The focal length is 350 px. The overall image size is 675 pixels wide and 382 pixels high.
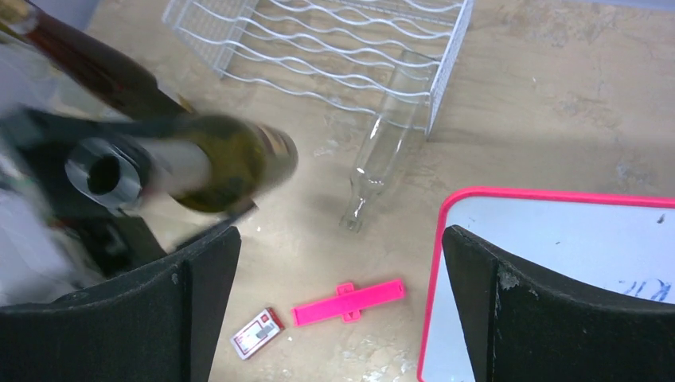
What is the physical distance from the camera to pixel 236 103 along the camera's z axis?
1.895 feet

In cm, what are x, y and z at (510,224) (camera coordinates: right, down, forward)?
(12.1, 2.0, 25.1)

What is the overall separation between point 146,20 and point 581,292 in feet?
2.612

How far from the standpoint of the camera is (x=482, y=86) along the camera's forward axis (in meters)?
0.516

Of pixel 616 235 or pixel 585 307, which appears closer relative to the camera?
pixel 585 307

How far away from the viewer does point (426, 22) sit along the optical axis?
0.547 meters

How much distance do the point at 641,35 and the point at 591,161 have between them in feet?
0.681

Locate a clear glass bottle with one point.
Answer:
[388, 135]

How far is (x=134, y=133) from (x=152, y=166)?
2.14 inches

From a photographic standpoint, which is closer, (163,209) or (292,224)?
(292,224)

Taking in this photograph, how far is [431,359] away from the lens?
0.380 m

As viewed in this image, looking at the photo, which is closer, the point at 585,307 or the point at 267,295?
the point at 585,307

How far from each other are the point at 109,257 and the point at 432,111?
1.215 ft

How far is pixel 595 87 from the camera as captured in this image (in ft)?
1.604

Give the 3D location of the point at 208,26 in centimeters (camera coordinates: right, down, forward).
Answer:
(-20.7, -25.9, 52.2)

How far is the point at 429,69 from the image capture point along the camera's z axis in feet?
1.727

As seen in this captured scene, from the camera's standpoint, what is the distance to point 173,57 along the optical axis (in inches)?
24.37

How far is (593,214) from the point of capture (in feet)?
0.765
